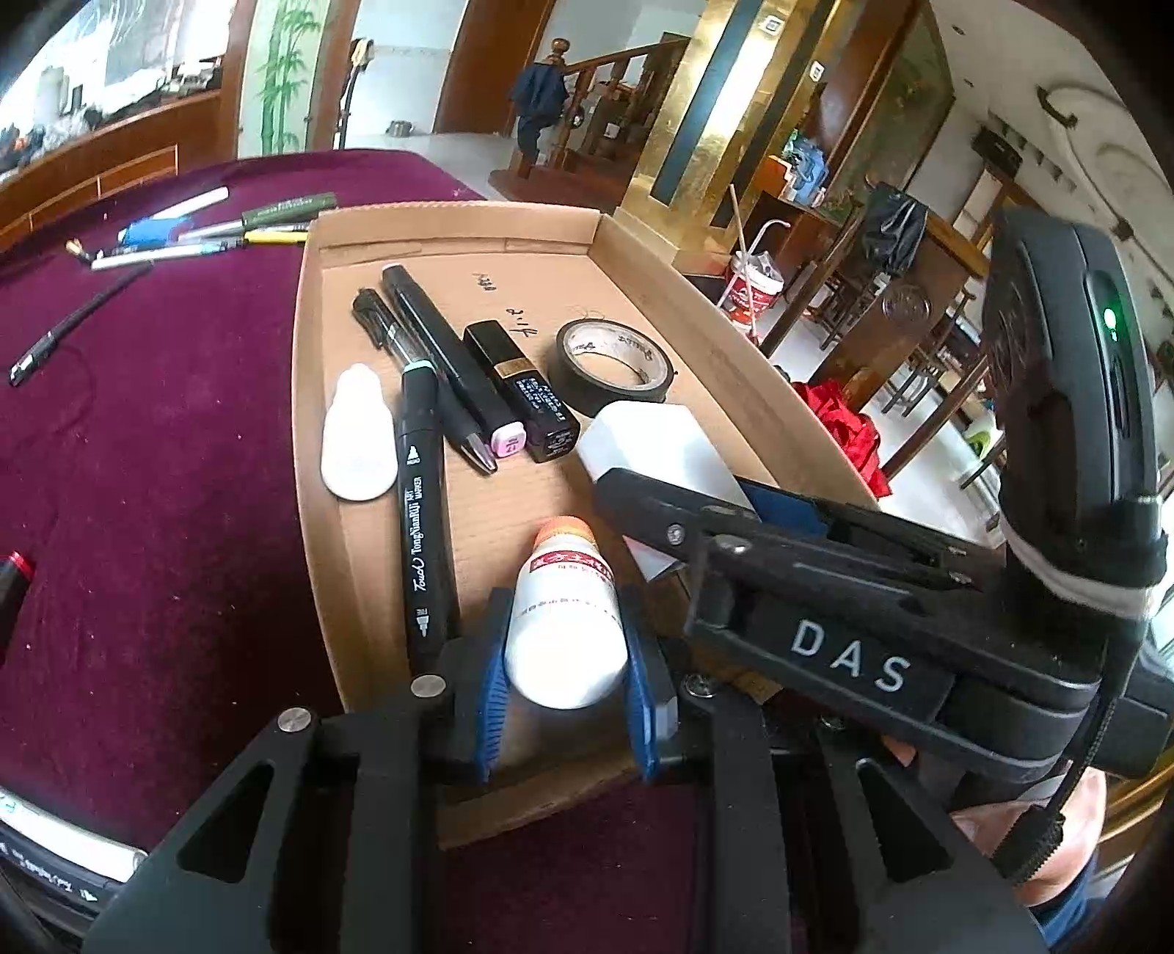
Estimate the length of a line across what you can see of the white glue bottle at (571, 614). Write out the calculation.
Real span ≈ 2.6 cm
Edges: (512, 604), (622, 623)
Span in the image = √((622 − 512)² + (623 − 604)²) = 112 px
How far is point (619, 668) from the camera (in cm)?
9.1
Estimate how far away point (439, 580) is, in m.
0.12
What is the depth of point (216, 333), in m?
0.18
